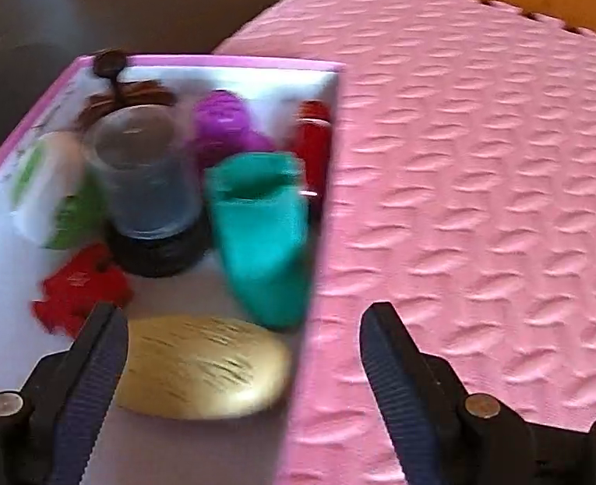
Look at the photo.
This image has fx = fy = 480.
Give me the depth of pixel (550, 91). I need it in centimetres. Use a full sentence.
Relative to the camera, pixel (550, 91) sits at a depth of 31.3 cm.
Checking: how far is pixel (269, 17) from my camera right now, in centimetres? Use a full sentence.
From where the picture was taken, pixel (269, 17) is about 38.7 cm away.
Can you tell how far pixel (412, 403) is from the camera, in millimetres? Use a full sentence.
The range from the camera to pixel (412, 403) is 85 mm.
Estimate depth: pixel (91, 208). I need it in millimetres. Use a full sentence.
Along the camera's viewing axis, pixel (91, 208) is 206 mm out.
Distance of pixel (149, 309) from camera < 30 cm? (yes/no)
yes
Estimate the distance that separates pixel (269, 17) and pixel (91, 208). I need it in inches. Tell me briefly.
Straight-line distance, pixel (269, 17) to pixel (91, 208): 10.5 in.
